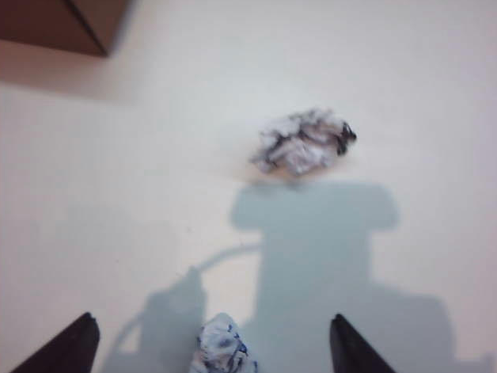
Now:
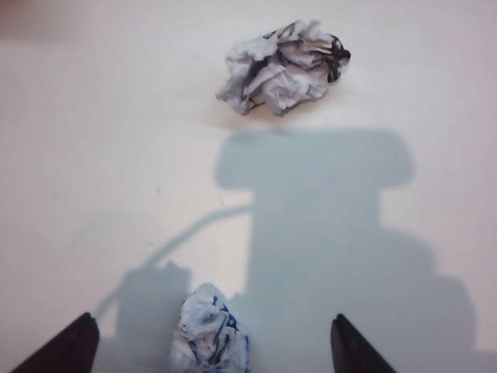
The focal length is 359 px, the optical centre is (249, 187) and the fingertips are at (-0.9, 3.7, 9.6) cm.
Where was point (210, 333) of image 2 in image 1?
[226, 356]
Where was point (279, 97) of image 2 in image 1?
[298, 164]
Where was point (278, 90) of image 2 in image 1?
[297, 159]
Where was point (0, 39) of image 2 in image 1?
[72, 96]
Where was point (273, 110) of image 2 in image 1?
[291, 172]
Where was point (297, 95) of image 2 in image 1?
[312, 163]
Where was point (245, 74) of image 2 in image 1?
[272, 145]
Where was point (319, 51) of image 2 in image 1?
[332, 133]
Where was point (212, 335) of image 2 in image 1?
[227, 357]
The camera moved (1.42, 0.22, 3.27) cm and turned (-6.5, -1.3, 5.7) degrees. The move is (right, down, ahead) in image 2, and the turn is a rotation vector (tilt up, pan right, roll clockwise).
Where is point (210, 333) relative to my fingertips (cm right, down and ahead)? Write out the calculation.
Match in image 1: (226, 356)
Lens distortion: small
Without the rotation = (226, 356) rotated by (6.5, 1.3, -5.7) degrees = (249, 310)
Shift in x = 249 - 210 = 39 px
Pixels from centre = 249 - 249 = 0 px
Depth = (focal length × move right - pixels from centre × move ahead) / shift = (359 × 1.42 - 0 × 3.27) / 39 = (509.78 - 0) / 39 = 509.78 / 39 = 13.1 cm
Right of the camera = (x - centre x) × depth / focal length = (210 - 249) × 13.1 / 359 = -1.4 cm
Down from the camera = (y - centre y) × depth / focal length = (333 - 187) × 13.1 / 359 = 5.3 cm
Offset = (right, down, depth) - fingertips = (-1.4, 5.3, 13.1) - (-0.9, 3.7, 9.6) = (-0.5, 1.6, 3.5) cm
Would the fingertips close on that exact spot? no
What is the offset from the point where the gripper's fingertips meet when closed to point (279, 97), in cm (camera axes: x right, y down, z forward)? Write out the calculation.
Match in image 1: (298, 164)
Lens distortion: small
Without the rotation = (298, 164) rotated by (6.5, 1.3, -5.7) degrees = (302, 117)
Shift in x = 302 - 279 = 23 px
Pixels from centre = 302 - 249 = 53 px
Depth = (focal length × move right - pixels from centre × move ahead) / shift = (359 × 1.42 - 53 × 3.27) / 23 = (509.78 - 173.31) / 23 = 336.47 / 23 = 14.6 cm
Right of the camera = (x - centre x) × depth / focal length = (279 - 249) × 14.6 / 359 = 1.2 cm
Down from the camera = (y - centre y) × depth / focal length = (97 - 187) × 14.6 / 359 = -3.7 cm
Offset = (right, down, depth) - fingertips = (1.2, -3.7, 14.6) - (-0.9, 3.7, 9.6) = (2.1, -7.4, 5.0) cm
Would the fingertips close on that exact spot? no
